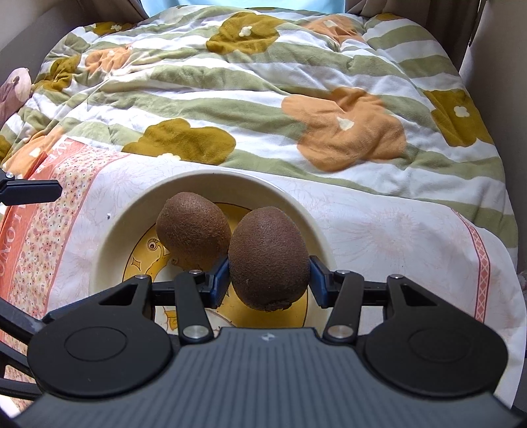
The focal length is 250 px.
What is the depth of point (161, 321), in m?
0.176
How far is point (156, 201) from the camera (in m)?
0.206
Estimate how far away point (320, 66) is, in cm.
54.9
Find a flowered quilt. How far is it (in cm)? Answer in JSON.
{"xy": [346, 100], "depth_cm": 53.6}
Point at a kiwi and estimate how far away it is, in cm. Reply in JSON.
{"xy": [267, 252], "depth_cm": 12.0}
